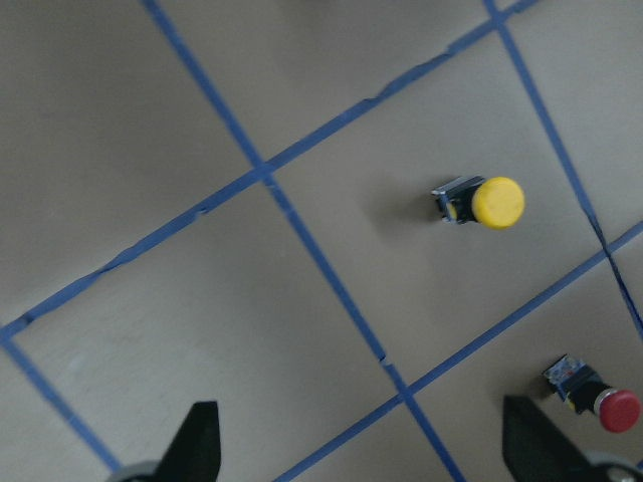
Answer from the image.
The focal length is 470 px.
[request] Tearing strips off a print of this image starting at its top, which of the yellow button near (498, 200) or the cap near (619, 409) is torn away first?
[reply] the yellow button
[request] Sweeping sideways from the photo's centre, which direction gets you to the edge without ever passing the yellow button near (498, 200), right or left?
[reply] left
[request] Sweeping your eyes across this photo in one direction, from which side, right or left, should you start so that the yellow button near (498, 200) is seen before the cap near (619, 409)?
[reply] left
[request] If a horizontal line sweeps down the photo from its top edge, which would it touch first, the cap near (619, 409) or the yellow button near (498, 200)?
[reply] the yellow button
